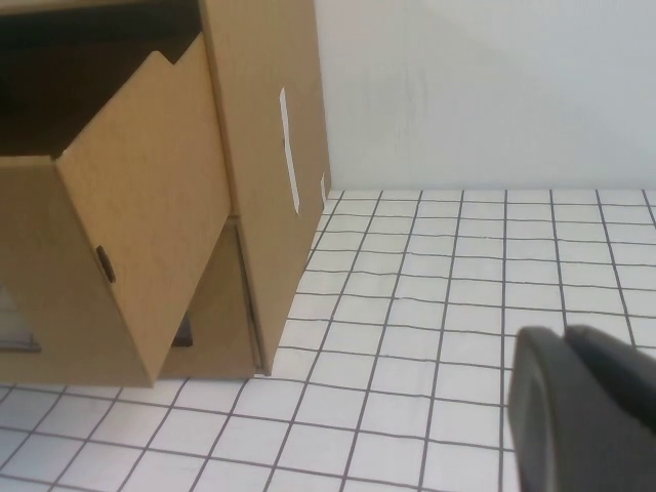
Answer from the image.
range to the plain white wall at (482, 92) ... 656 mm
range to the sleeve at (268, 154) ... 477 mm
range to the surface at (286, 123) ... 528 mm
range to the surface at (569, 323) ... 496 mm
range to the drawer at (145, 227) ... 288 mm
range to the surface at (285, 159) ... 526 mm
